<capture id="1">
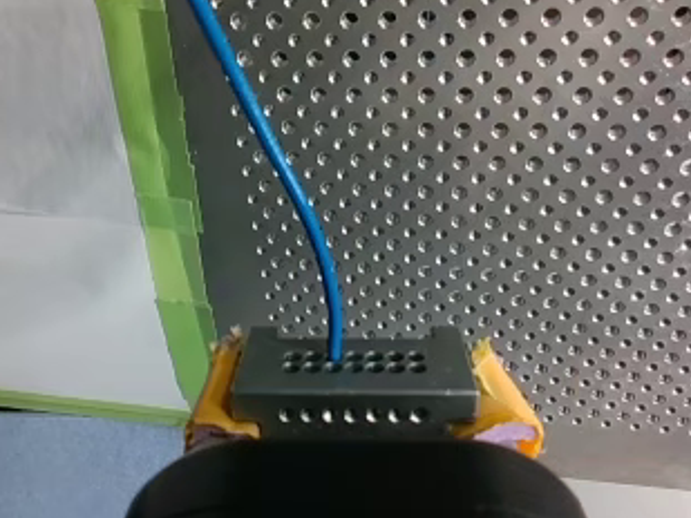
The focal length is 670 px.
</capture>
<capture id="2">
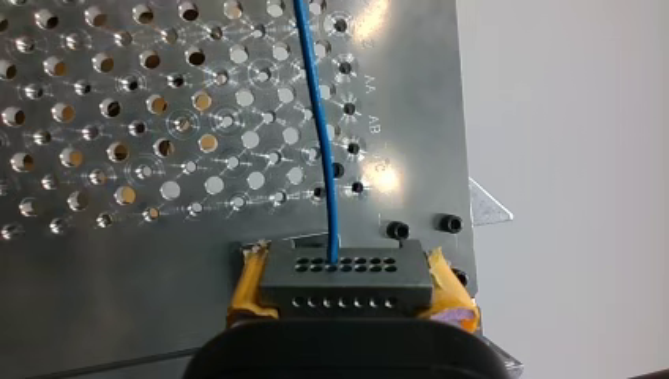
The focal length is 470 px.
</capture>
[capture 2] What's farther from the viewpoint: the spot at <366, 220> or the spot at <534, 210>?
The spot at <534, 210> lies farther out.
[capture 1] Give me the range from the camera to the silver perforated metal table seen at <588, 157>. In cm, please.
The camera is 37.3 cm from the silver perforated metal table seen at <588, 157>.
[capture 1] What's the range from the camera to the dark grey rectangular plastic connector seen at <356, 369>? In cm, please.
It's 11.8 cm away.
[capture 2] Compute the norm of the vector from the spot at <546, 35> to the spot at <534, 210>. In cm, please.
I'd say 10.1 cm.
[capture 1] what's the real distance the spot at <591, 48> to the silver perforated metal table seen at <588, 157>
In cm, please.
Straight line: 6.0 cm.
